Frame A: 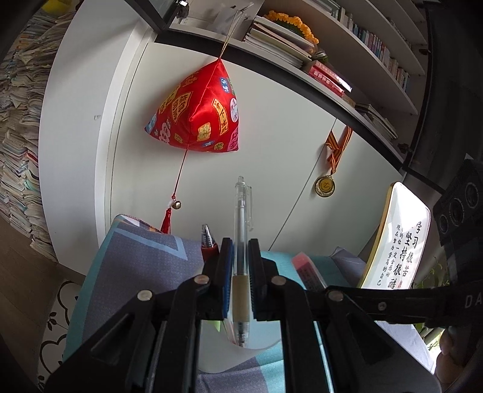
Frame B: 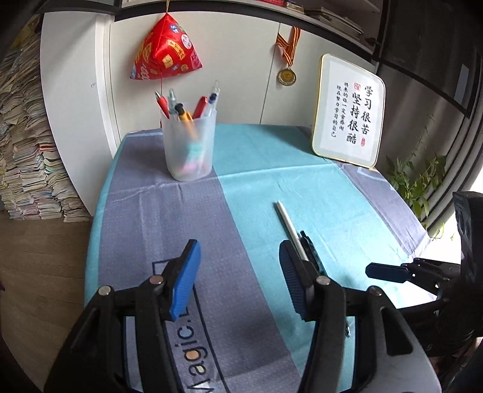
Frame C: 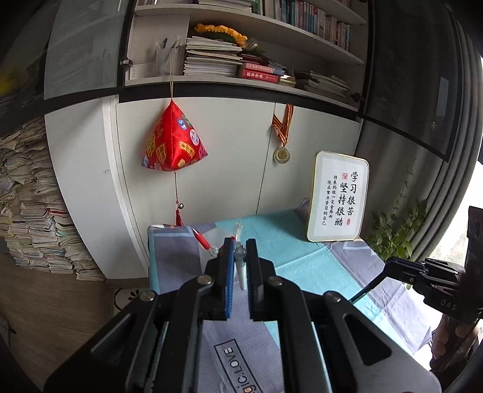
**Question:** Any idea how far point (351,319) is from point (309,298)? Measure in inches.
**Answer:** 0.9 inches.

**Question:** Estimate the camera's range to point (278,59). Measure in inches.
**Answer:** 28.7 inches.

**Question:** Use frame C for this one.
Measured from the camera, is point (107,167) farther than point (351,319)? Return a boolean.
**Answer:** True

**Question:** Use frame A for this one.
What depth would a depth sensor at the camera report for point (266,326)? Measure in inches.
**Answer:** 6.9 inches.

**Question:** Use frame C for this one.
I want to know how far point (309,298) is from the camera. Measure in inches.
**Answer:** 2.9 inches.

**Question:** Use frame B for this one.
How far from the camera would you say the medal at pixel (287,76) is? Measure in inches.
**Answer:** 20.5 inches.

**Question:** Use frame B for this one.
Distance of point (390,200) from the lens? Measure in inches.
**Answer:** 12.0 inches.

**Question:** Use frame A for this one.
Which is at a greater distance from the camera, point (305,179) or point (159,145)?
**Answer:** Point (305,179).

